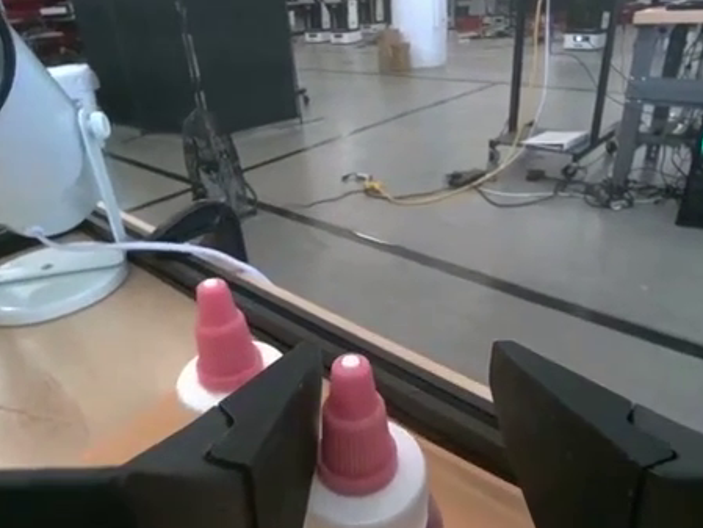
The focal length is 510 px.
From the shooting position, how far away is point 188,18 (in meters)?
3.408

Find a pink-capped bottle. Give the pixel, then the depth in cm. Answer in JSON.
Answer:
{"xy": [360, 456], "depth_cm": 9.3}

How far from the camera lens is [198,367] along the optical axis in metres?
0.123

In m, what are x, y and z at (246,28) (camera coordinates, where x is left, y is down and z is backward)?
(0.733, -1.641, -3.594)

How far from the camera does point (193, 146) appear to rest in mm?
2371

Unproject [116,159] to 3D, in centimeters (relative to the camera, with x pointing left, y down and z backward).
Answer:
(165.4, -73.8, -361.7)

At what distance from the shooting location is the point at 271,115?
12.819 feet

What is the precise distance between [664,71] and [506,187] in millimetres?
882

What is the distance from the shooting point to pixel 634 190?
8.218ft

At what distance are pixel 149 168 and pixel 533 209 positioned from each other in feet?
7.908

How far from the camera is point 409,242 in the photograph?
7.457 feet

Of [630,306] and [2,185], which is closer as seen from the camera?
[2,185]

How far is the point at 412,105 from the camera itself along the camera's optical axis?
4.196m

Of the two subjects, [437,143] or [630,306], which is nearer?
[630,306]

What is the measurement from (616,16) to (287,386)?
2.917m

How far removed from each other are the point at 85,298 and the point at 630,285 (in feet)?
6.176

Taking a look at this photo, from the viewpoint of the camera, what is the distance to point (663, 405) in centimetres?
130.4

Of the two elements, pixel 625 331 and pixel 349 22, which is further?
pixel 349 22
